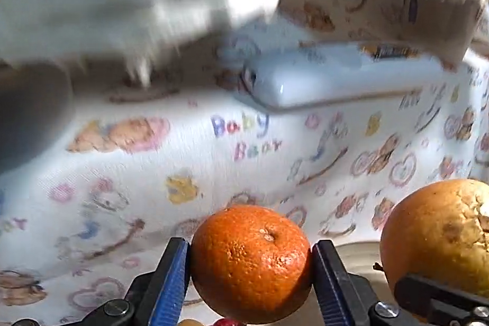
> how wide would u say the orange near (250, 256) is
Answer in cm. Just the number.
4.3
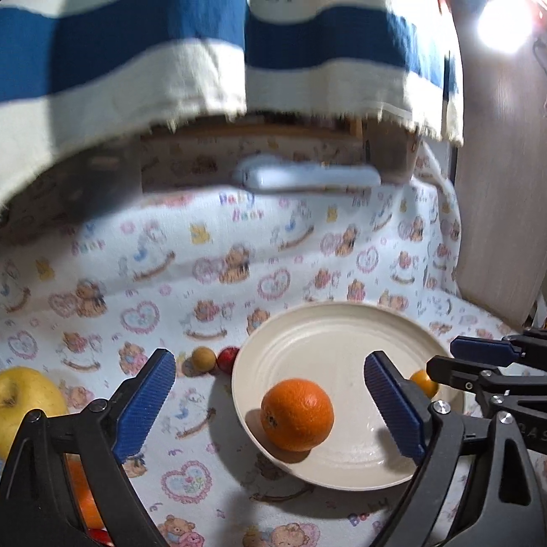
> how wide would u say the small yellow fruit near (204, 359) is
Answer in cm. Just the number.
2.3
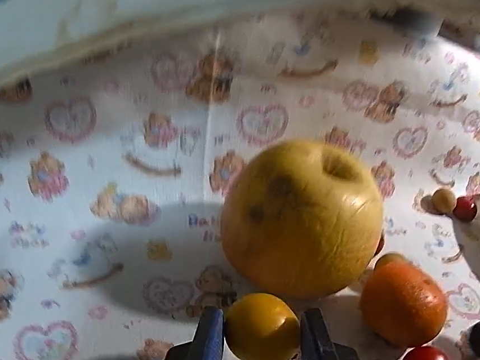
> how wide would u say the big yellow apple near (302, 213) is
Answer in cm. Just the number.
8.3
